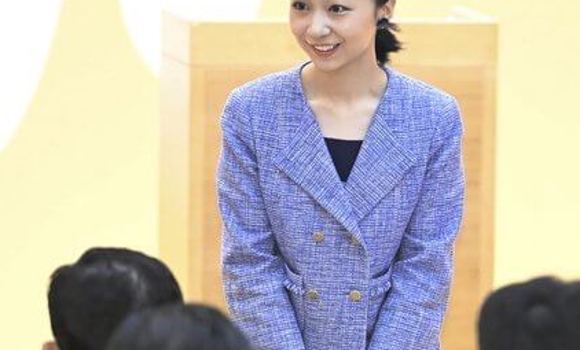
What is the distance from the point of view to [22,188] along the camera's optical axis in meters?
14.6

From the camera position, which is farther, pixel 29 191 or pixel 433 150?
pixel 29 191

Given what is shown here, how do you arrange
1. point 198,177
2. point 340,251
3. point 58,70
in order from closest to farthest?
point 340,251, point 198,177, point 58,70

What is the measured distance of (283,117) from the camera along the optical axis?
810 cm

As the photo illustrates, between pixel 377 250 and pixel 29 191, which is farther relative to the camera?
pixel 29 191

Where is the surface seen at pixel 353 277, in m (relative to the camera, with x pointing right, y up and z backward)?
(0.11, -0.18, -8.02)

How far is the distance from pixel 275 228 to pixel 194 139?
84.5 inches

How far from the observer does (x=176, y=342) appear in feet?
18.5

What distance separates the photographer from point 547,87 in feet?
49.6

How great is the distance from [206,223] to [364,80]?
2141 mm

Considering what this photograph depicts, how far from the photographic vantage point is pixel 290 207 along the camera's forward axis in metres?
8.07

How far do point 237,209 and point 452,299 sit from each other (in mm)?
2199

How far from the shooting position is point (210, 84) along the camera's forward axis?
10.3m

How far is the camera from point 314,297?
8.03 metres

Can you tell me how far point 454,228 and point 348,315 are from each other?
352mm

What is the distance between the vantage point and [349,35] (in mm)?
7877

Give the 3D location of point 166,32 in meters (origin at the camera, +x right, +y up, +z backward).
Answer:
(-0.30, 0.35, -10.96)

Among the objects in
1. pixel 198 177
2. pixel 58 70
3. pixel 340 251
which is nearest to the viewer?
pixel 340 251

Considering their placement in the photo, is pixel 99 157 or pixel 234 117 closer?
pixel 234 117

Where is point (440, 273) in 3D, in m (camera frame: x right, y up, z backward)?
(0.27, -0.18, -8.14)

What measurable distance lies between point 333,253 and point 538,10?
23.2 feet

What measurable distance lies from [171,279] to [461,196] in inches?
60.6

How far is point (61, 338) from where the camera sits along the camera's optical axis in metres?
6.75
